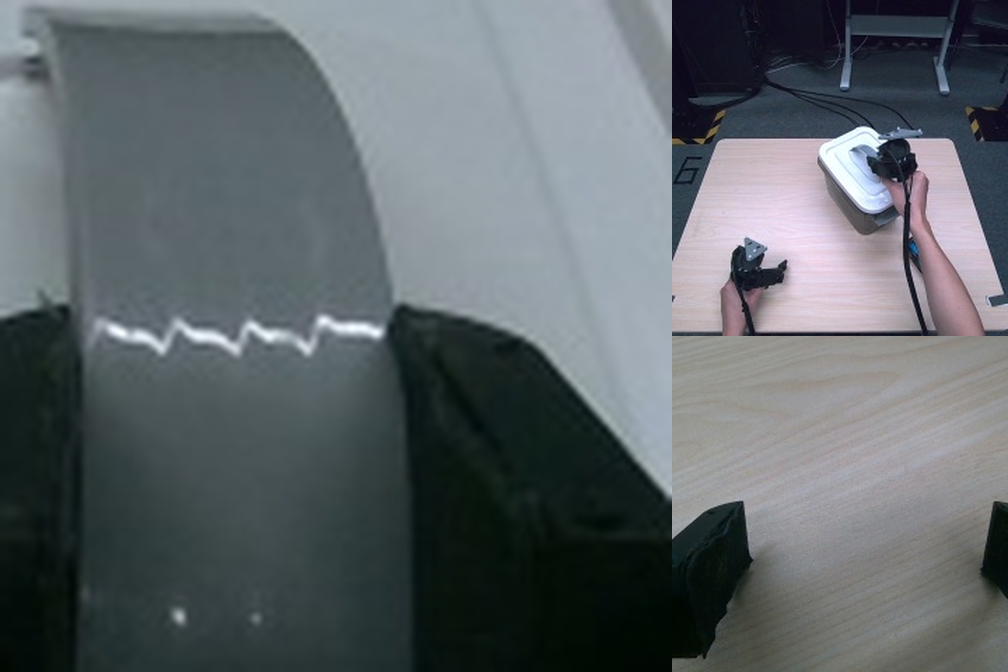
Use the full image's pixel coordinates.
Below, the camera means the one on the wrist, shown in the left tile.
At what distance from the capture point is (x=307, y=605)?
95 mm

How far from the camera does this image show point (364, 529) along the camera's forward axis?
0.320ft

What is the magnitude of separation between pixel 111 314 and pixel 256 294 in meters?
0.012

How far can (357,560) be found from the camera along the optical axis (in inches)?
3.81

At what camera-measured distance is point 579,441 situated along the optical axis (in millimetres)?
89

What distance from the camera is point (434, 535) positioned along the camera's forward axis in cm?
9.3

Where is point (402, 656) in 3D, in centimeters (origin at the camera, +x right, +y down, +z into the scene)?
(0.4, 2.2, 9.6)

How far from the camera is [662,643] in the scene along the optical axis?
0.080m

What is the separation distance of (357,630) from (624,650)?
0.021 m

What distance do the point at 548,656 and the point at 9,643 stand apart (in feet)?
0.098

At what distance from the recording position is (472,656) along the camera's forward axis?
8.6 cm

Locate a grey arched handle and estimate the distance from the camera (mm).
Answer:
(219,275), 112 mm

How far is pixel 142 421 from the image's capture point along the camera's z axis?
99 millimetres

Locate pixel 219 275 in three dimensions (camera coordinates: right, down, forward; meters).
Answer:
(-0.010, -0.005, 0.112)
